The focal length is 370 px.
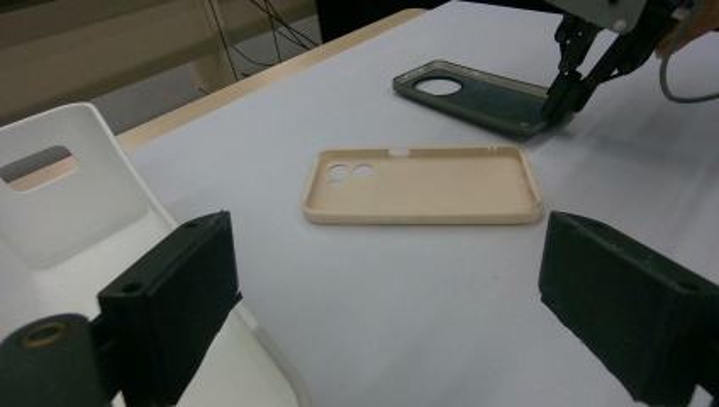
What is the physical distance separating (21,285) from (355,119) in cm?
29.8

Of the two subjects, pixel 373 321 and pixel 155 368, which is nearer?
pixel 155 368

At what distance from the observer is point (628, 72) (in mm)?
259

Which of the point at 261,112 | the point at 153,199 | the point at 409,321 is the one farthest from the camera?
the point at 261,112

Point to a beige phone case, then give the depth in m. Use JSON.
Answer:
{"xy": [424, 183], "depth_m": 0.290}

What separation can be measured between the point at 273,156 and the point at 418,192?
143 millimetres

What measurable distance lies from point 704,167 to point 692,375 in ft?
0.973

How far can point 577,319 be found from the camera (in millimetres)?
85

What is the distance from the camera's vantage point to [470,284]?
0.219 metres

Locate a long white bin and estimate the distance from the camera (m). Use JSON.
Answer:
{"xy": [58, 185], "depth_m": 0.246}

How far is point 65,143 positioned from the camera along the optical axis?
9.43 inches

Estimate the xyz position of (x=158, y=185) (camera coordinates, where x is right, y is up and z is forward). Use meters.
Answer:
(-0.180, 0.016, 0.329)

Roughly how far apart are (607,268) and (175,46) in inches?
69.73

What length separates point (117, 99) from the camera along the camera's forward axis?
7.190 feet

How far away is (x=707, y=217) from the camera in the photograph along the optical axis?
9.38 inches

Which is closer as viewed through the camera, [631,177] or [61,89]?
[631,177]

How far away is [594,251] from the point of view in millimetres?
79

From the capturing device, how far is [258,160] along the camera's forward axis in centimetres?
34.1

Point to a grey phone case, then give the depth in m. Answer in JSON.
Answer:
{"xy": [484, 95], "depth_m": 0.375}

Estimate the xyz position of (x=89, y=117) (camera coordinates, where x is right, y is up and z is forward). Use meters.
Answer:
(-0.180, 0.057, 0.243)
